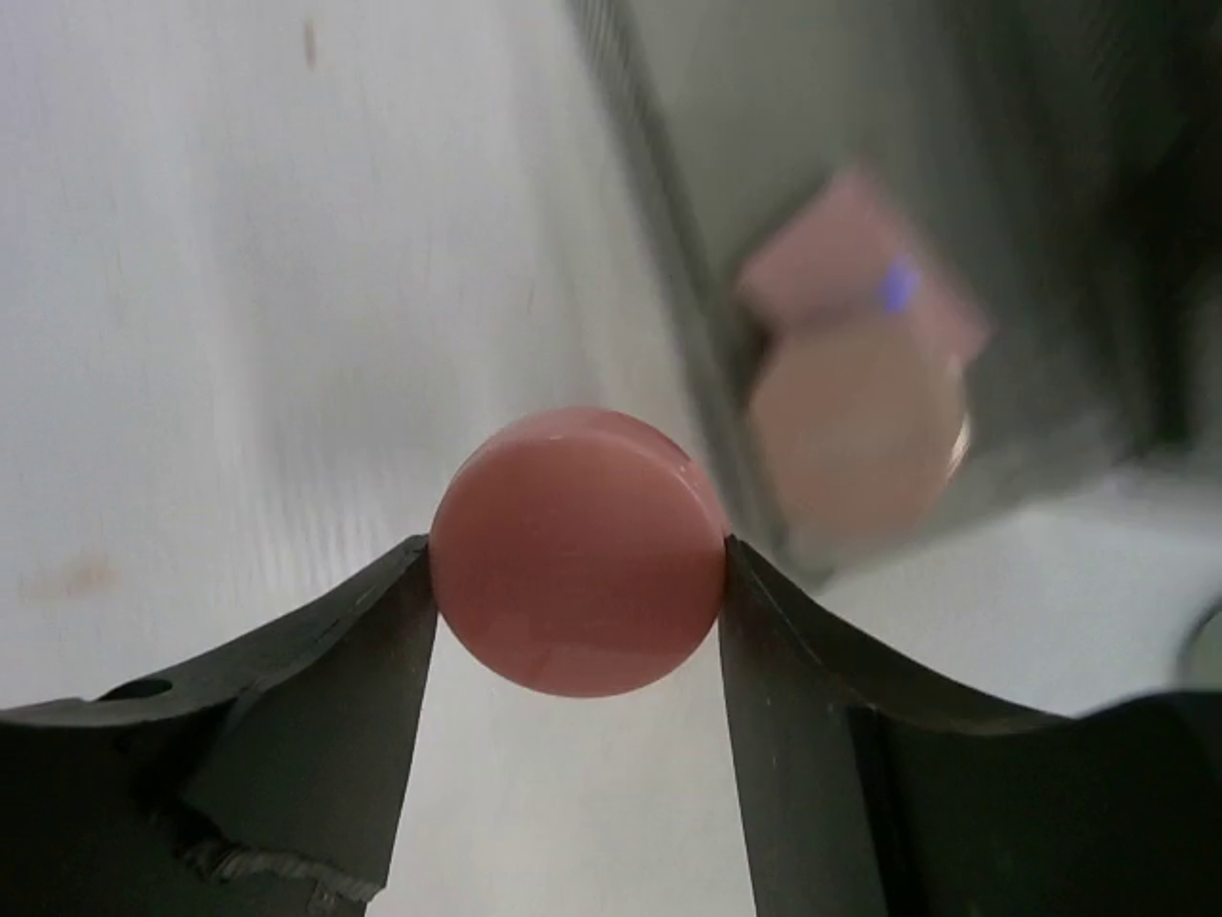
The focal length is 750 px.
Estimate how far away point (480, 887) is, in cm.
25.7
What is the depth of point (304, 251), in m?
0.237
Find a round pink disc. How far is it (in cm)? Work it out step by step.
Position in the image: (577, 551)
Edges: (430, 541), (724, 563)
Span in pixels = √((724 − 430)² + (563 − 541)²) = 295 px
True span ≈ 5.3 cm
Depth = focal length × true span / span in pixels = 750 × 5.3 / 295 = 13.5 cm
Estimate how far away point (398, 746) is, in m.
0.114
